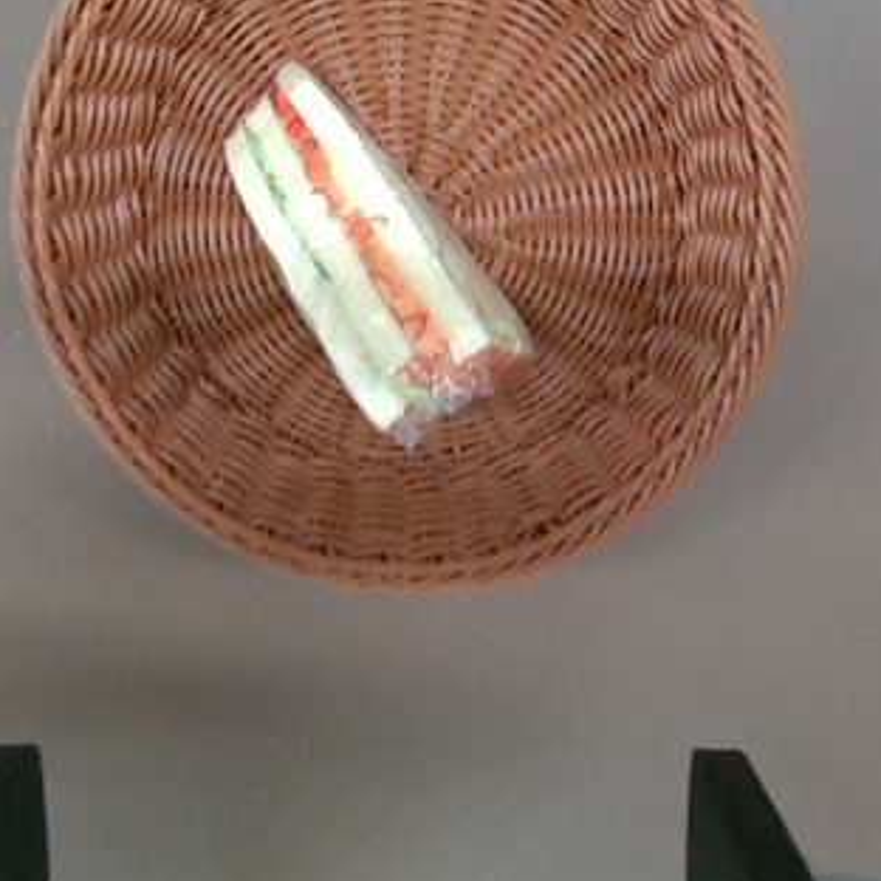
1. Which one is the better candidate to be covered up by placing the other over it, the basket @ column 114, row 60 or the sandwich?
The sandwich.
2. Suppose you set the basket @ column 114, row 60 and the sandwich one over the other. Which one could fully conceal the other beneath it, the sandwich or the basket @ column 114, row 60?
The basket.
